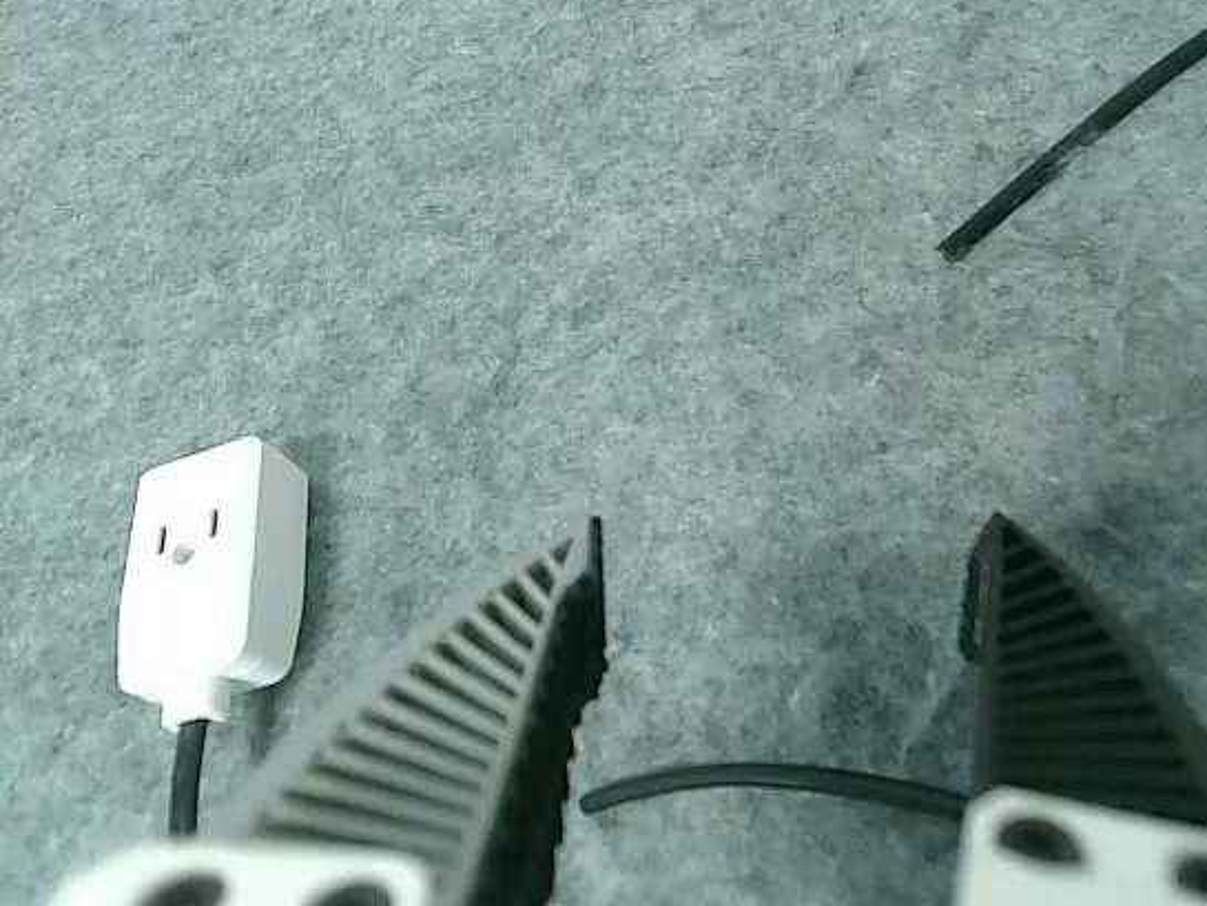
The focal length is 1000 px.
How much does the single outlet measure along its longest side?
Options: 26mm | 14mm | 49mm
49mm
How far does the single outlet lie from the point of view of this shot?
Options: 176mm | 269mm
176mm
